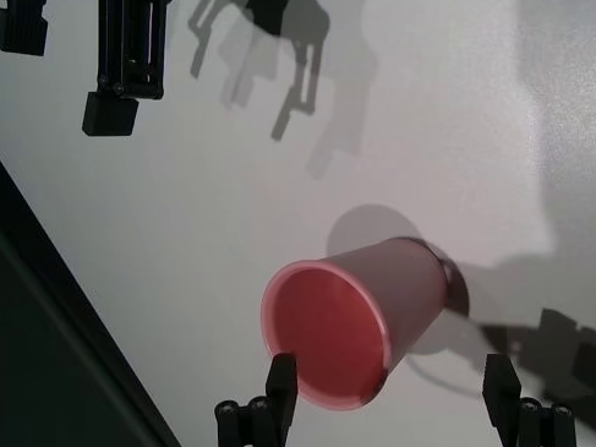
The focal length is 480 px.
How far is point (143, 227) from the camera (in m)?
0.395
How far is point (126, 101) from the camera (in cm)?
20.2
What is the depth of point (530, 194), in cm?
22.8
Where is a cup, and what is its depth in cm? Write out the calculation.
Pixel: (346, 326)
Endpoints: (267, 350), (444, 305)
Apparent size = √((444 − 267)² + (350 − 305)²) = 183 px
Actual size ≈ 9.3 cm
Depth = focal length × actual size / apparent size = 480 × 9.3 / 183 = 24.4 cm
